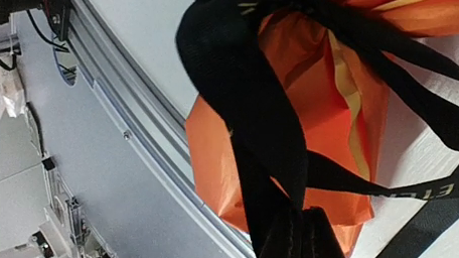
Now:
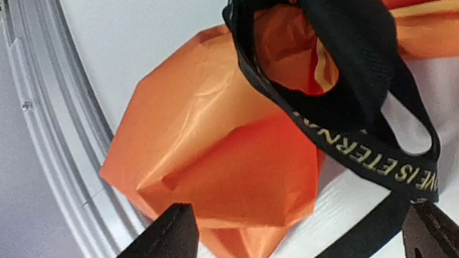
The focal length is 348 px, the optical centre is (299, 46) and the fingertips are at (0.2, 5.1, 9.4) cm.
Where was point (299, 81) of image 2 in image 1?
[323, 98]
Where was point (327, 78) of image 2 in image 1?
[351, 81]
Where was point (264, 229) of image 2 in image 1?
[341, 226]
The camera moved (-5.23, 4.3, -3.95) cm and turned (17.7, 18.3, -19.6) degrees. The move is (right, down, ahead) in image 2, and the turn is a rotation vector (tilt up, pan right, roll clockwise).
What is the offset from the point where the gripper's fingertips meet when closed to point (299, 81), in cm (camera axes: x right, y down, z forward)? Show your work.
Same point in image 1: (323, 98)
Lens distortion: small
Corrected for the turn = (323, 98) rotated by (-17.7, -18.3, 19.6) degrees = (165, 206)
Shift in x = 165 - 299 = -134 px
Pixels from centre = 165 - 299 = -134 px
Depth = (focal length × move right - pixels from centre × move ahead) / shift = (348 × (-5.23) - (-134) × (-3.95)) / (-134) = (-1820.04 - 529.3) / (-134) = -2349.34 / (-134) = 17.5 cm
Right of the camera = (x - centre x) × depth / focal length = (299 - 299) × 17.5 / 348 = 0.0 cm
Down from the camera = (y - centre y) × depth / focal length = (81 - 46) × 17.5 / 348 = 1.8 cm
Offset = (right, down, depth) - fingertips = (0.0, 1.8, 17.5) - (0.2, 5.1, 9.4) = (-0.2, -3.3, 8.1) cm
If I closed now, would that point be between the fingertips? no
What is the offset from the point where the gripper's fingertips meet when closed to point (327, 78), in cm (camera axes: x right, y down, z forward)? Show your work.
Same point in image 1: (351, 81)
Lens distortion: small
Corrected for the turn = (351, 81) rotated by (-17.7, -18.3, 19.6) degrees = (204, 194)
Shift in x = 204 - 327 = -123 px
Pixels from centre = 204 - 299 = -95 px
Depth = (focal length × move right - pixels from centre × move ahead) / shift = (348 × (-5.23) - (-95) × (-3.95)) / (-123) = (-1820.04 - 375.25) / (-123) = -2195.29 / (-123) = 17.8 cm
Right of the camera = (x - centre x) × depth / focal length = (327 - 299) × 17.8 / 348 = 1.4 cm
Down from the camera = (y - centre y) × depth / focal length = (78 - 46) × 17.8 / 348 = 1.6 cm
Offset = (right, down, depth) - fingertips = (1.4, 1.6, 17.8) - (0.2, 5.1, 9.4) = (1.2, -3.5, 8.4) cm
If I closed now, would that point be between the fingertips? no
